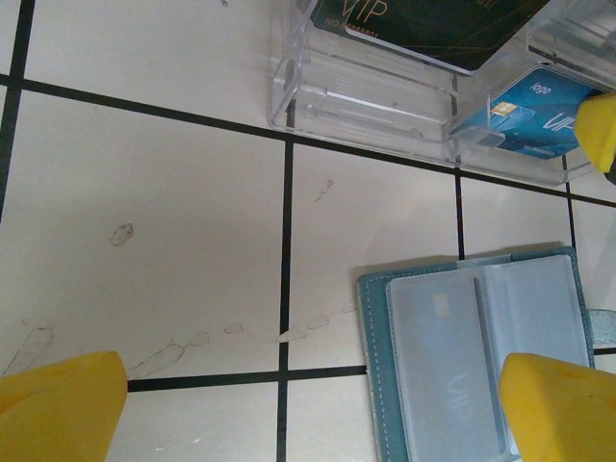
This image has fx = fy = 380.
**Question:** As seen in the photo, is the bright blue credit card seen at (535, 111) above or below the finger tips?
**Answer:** Above

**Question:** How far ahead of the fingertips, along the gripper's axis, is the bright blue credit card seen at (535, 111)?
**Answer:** 5.1 inches

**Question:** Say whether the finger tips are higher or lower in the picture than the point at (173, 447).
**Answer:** Higher

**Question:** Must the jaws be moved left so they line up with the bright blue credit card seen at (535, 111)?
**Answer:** No

